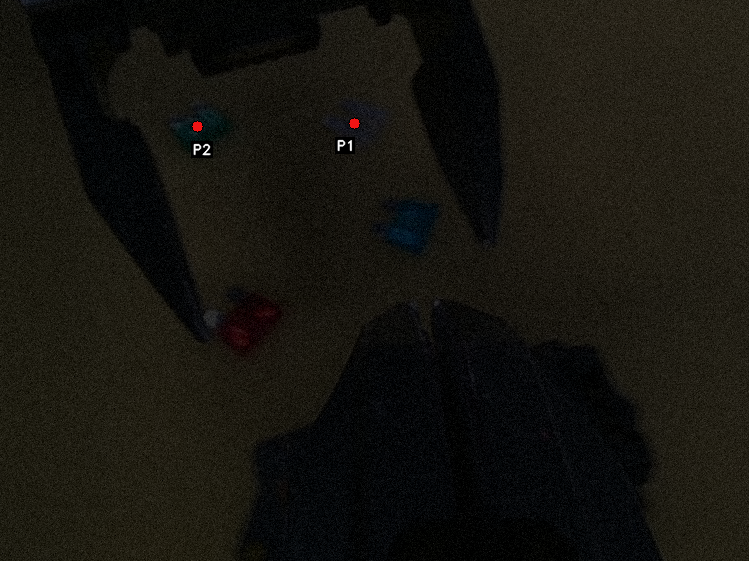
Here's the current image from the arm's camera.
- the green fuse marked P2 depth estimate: 22.7 cm
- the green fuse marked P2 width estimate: 1.9 cm
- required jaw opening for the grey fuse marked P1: 1.9 cm
